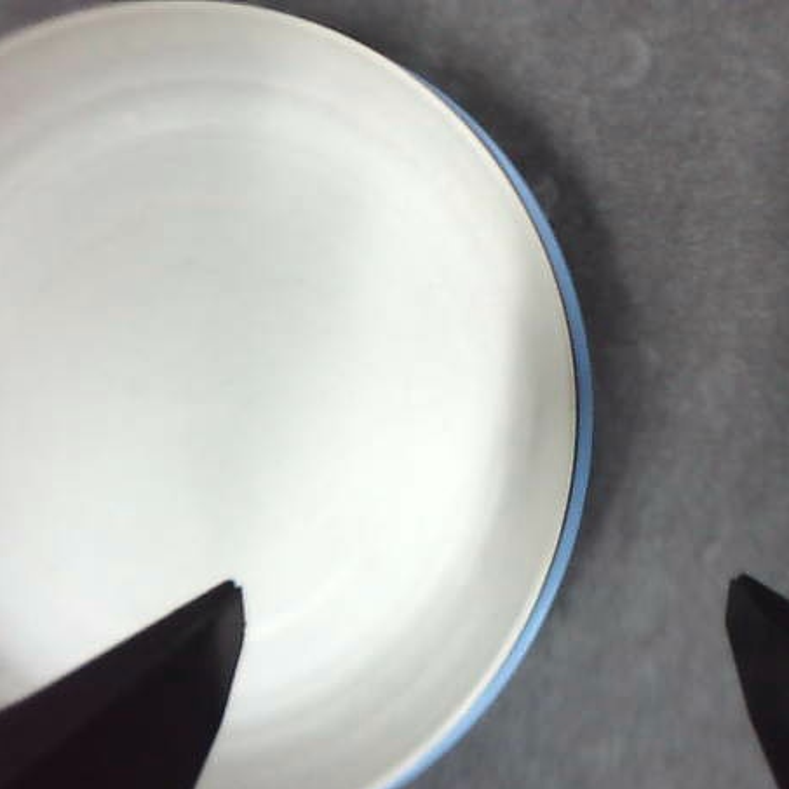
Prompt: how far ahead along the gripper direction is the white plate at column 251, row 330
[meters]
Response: For the fingertips to be even with the white plate at column 251, row 330, the arm must advance 0.109 m.

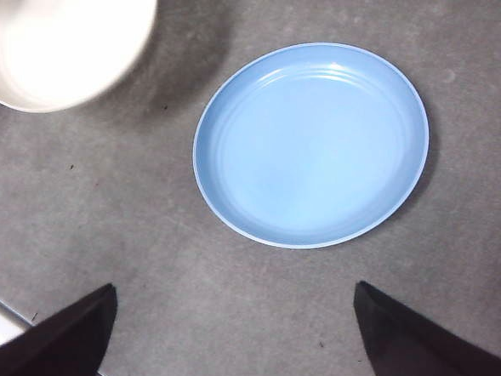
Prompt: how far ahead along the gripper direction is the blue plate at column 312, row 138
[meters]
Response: For the fingertips to be even with the blue plate at column 312, row 138, the arm must advance 0.246 m.

